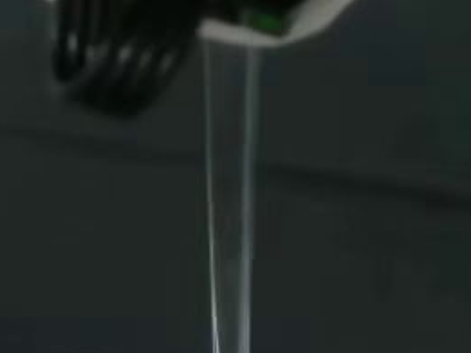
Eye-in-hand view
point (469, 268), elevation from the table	0.000 meters
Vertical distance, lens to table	0.375 meters
